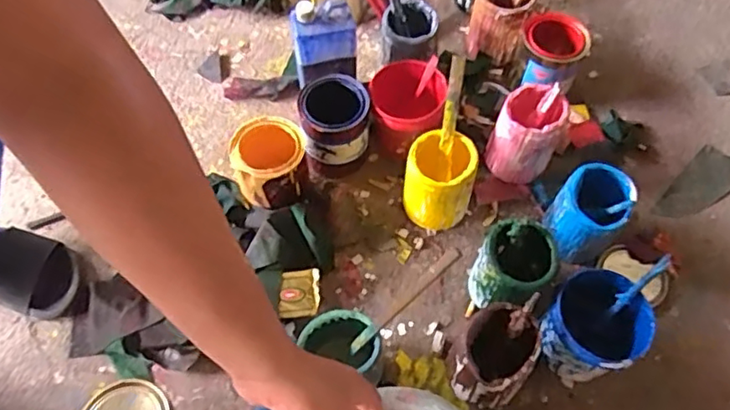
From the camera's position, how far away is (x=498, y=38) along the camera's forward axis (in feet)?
3.434

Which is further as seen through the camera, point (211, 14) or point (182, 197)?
point (211, 14)

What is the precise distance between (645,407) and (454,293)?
296mm

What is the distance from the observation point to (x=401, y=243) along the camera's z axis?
0.929 meters

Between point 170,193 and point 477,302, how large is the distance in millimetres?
585

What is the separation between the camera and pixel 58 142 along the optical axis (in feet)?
1.110

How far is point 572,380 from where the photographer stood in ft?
2.680

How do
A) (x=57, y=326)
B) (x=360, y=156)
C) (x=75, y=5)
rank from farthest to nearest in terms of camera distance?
(x=360, y=156)
(x=57, y=326)
(x=75, y=5)

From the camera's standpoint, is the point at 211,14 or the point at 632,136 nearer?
the point at 632,136

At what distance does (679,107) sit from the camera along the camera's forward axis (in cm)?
104.9

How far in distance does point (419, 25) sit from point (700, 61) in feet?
1.773

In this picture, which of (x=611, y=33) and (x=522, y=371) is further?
(x=611, y=33)

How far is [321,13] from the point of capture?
0.891m

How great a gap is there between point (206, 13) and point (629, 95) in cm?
80.1

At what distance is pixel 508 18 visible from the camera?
3.292 feet

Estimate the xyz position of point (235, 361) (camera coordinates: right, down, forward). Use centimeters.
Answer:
(-9.4, 11.3, 42.9)

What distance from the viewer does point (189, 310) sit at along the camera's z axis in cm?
40.3

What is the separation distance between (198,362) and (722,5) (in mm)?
1182

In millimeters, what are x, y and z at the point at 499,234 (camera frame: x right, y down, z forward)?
(181, 40, 795)

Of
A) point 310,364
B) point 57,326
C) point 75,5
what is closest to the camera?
point 75,5

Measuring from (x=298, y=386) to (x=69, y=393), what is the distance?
0.525 metres

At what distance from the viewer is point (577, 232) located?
84.3cm

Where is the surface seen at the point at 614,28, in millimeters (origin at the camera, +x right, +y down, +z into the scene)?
(492, -347, 1165)
